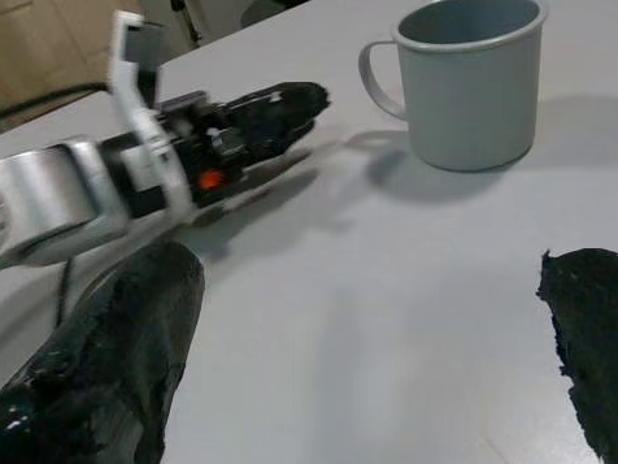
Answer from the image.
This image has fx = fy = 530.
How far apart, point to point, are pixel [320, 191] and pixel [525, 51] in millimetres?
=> 147
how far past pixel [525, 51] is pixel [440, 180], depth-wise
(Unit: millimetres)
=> 54
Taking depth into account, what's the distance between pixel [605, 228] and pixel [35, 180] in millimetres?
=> 284
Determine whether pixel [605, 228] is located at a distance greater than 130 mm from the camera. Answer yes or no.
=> Yes
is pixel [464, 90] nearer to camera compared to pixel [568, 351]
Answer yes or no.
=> No
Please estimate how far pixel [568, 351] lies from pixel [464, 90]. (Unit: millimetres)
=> 214
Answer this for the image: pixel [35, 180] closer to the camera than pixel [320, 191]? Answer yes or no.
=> Yes
